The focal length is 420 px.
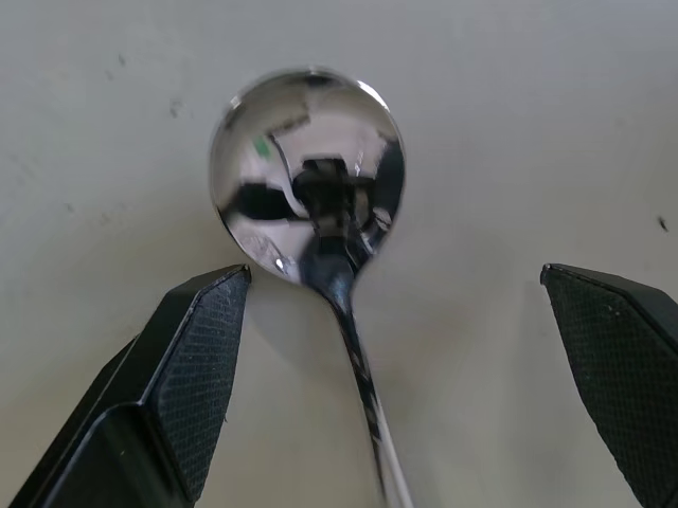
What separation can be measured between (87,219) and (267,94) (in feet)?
0.174

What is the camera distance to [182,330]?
0.067 m

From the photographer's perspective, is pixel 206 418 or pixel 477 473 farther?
pixel 477 473

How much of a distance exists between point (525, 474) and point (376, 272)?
0.064 meters

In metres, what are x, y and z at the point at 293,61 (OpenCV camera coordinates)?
(-0.010, -0.049, 0.105)

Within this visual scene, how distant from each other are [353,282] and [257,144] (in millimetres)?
38

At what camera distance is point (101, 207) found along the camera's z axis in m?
0.100

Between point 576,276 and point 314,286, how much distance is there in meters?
0.057

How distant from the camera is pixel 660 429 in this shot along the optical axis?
0.209 ft

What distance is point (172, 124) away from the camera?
10.1cm

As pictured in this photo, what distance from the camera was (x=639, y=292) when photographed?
73 mm

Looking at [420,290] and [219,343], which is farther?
[420,290]

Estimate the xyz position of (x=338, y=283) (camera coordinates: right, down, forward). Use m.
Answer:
(0.001, 0.007, 0.098)

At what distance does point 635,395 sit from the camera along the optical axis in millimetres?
69

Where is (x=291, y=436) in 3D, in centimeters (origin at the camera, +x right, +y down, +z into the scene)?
(-1.0, 4.3, 9.8)

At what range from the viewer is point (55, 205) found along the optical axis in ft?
0.325

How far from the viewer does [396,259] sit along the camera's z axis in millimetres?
106

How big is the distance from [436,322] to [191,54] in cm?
9.1

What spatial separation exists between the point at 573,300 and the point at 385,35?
0.259 feet

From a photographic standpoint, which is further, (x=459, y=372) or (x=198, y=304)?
(x=459, y=372)

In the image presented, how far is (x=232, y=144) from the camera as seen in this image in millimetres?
88
